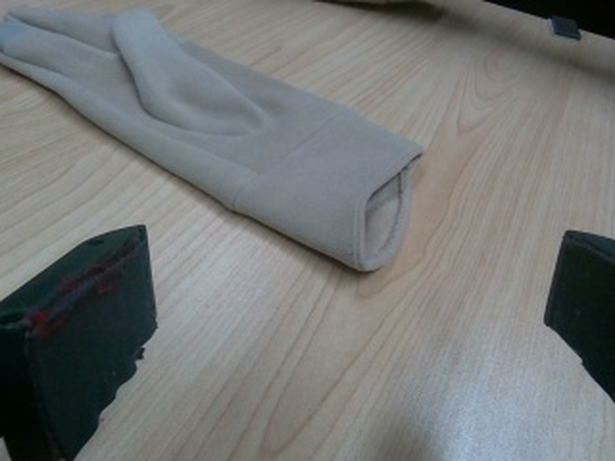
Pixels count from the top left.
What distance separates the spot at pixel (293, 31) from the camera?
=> 29.2 cm.
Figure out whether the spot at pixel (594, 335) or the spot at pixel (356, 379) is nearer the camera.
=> The spot at pixel (594, 335).
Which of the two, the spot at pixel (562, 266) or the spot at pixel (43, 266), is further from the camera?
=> The spot at pixel (43, 266).
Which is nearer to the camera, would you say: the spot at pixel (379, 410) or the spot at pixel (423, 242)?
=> The spot at pixel (379, 410).
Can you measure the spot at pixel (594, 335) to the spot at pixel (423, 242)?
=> 9.1 cm.
